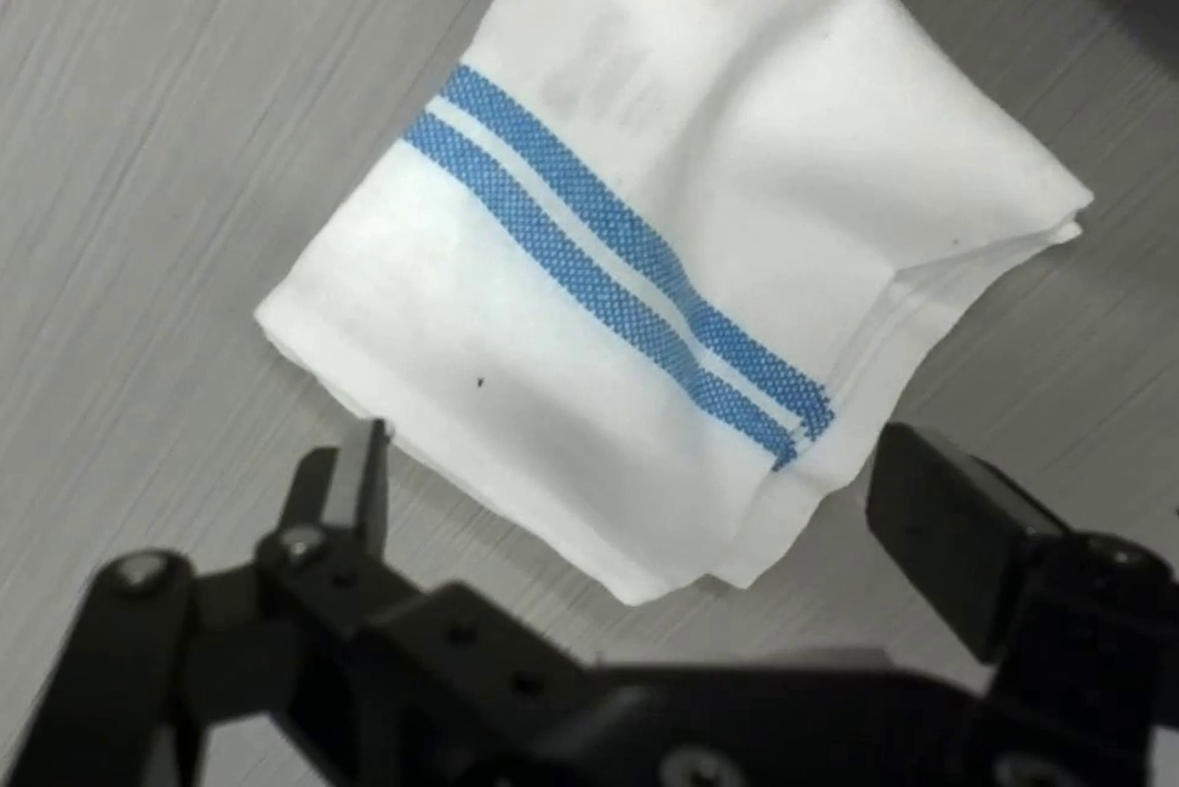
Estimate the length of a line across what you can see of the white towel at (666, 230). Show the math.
True span ≈ 15.0 cm
Edge pixels: (455, 70), (894, 402)
Span in pixels = √((894 − 455)² + (402 − 70)²) = 550 px
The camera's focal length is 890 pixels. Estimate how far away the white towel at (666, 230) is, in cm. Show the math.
Depth = focal length × true span / span in pixels = 890 × 15.0 / 550 = 24.3 cm
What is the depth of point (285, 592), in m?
0.11
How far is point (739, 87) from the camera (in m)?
0.21
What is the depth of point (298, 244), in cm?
25.8
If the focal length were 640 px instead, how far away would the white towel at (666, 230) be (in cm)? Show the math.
Depth = focal length × true span / span in pixels = 640 × 15.0 / 550 = 17.5 cm
